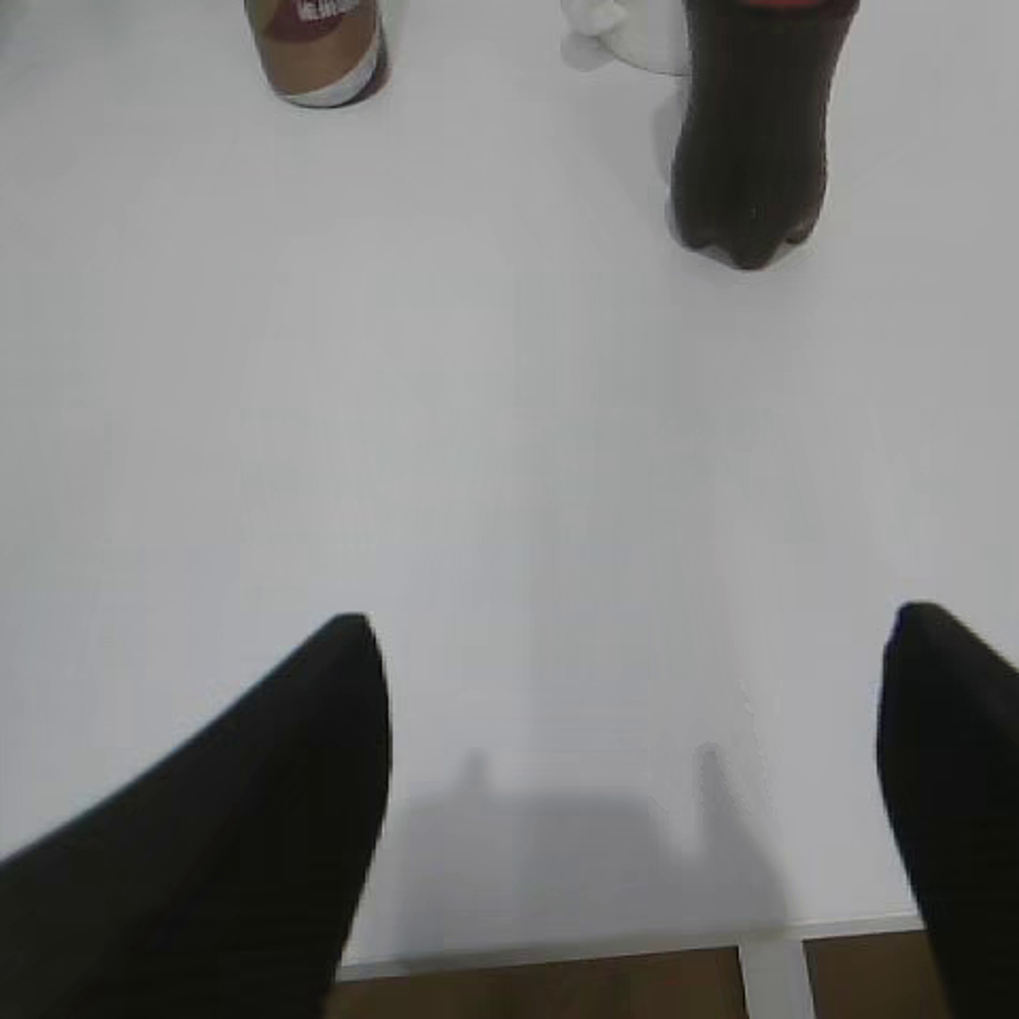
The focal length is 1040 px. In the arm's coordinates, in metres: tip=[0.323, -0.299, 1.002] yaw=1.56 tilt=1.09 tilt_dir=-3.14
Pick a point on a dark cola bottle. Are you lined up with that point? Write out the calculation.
Dark cola bottle: pixel (758, 132)
Where the gripper would land if lowered straight down: (661, 1010)
Offset right in the picture ≈ 0.041 m
Offset up in the picture ≈ 0.255 m
Picture right, in the arm's axes = (cos(yaw), sin(yaw)) = (cos(1.56), sin(1.56)) = (0.011, 1.000)
Picture up, in the arm's axes = (-sin(yaw), cos(yaw)) = (-1.000, 0.011)
Move = offset right · picture right + offset up · picture up = 0.041 · (0.011, 1.000) + 0.255 · (-1.000, 0.011) = (-0.255, 0.044) m
Goal = tip + move = (0.323, -0.299) + (-0.255, 0.044) = (0.068, -0.255) m
Distance to move = √((-0.255)² + 0.044²) = 0.259 m
Lined up (within 0.02 m)? 0.259 ≥ 0.02, so no
